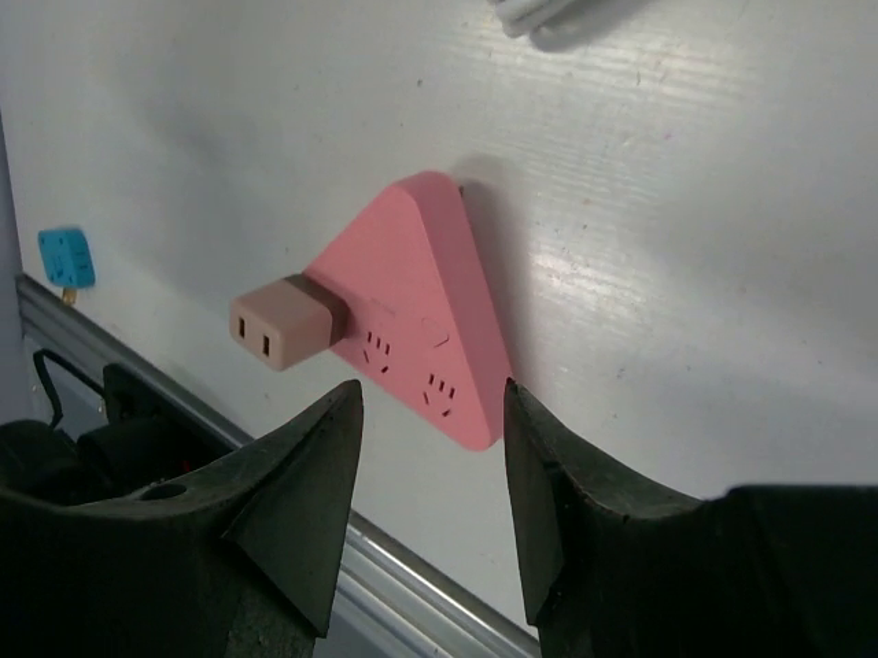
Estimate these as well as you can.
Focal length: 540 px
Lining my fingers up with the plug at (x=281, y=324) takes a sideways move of 75 mm to the left.
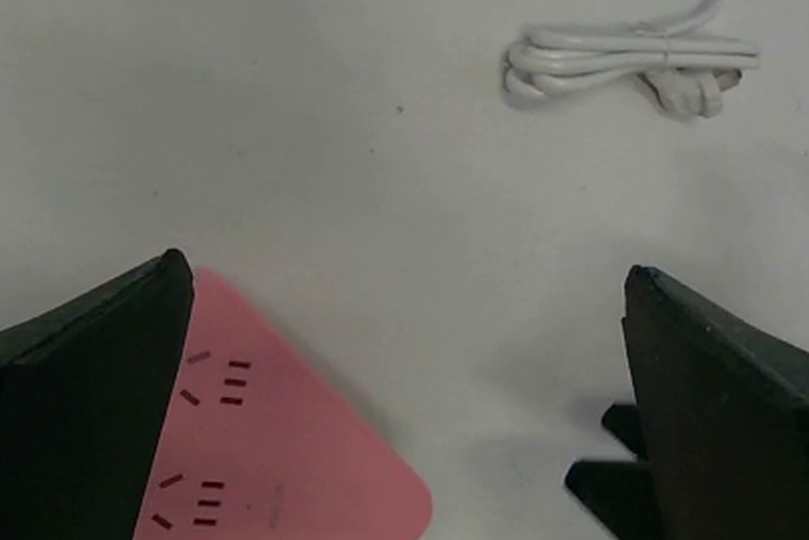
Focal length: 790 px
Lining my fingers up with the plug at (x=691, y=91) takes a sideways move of 143 mm to the right.
